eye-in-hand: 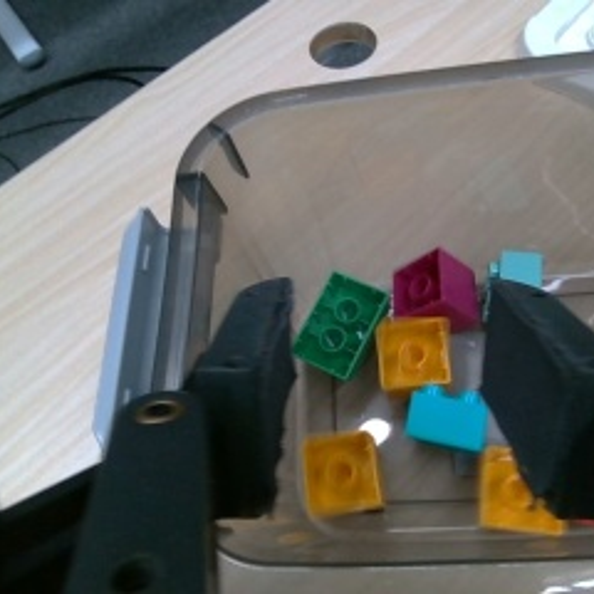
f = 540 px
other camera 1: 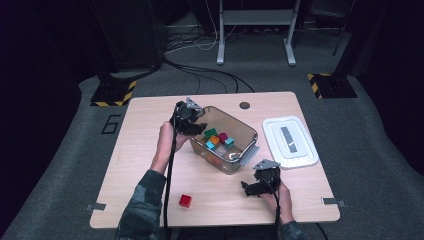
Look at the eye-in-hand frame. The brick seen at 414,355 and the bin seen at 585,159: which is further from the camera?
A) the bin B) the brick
B
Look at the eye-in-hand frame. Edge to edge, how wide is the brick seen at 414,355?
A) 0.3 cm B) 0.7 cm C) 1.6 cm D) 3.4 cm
D
